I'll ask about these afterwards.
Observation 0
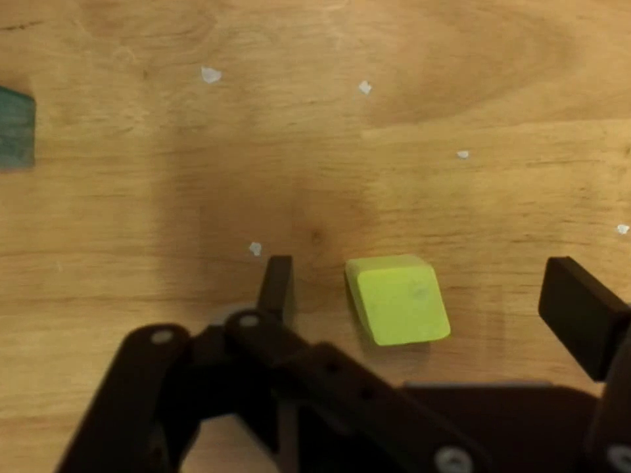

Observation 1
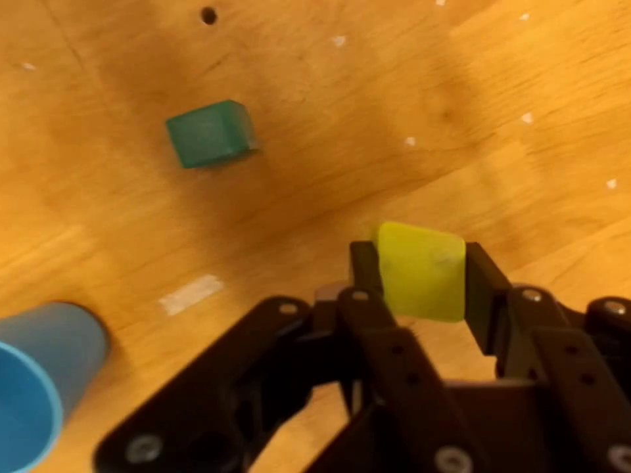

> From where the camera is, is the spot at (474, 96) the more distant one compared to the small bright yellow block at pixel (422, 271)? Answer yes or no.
yes
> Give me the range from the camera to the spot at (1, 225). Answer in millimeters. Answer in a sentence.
The camera is separated from the spot at (1, 225) by 311 millimeters.
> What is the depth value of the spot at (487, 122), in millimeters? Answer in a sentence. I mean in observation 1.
The distance from the camera to the spot at (487, 122) is 293 millimeters.
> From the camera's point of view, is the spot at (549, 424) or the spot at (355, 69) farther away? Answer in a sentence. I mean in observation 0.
Between the spot at (355, 69) and the spot at (549, 424), the more distant from the lens is the spot at (355, 69).
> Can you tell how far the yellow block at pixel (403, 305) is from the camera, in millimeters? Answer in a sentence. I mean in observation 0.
The z-distance from the camera to the yellow block at pixel (403, 305) is 195 millimeters.
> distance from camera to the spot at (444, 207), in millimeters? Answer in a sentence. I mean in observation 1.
The depth of the spot at (444, 207) is 302 millimeters.
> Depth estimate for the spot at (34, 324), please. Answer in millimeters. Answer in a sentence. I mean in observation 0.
The spot at (34, 324) is at a depth of 207 millimeters.
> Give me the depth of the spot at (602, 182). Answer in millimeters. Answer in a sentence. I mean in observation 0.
The depth of the spot at (602, 182) is 214 millimeters.
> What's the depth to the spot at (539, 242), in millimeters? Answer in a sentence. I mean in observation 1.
The spot at (539, 242) appears at a camera distance of 305 millimeters.
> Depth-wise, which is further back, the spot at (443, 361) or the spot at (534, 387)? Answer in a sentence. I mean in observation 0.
From the camera's viewpoint, the farther of the spot at (443, 361) and the spot at (534, 387) is the spot at (443, 361).
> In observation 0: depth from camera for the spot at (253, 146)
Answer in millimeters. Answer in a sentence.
The spot at (253, 146) sits 205 millimeters from the camera.
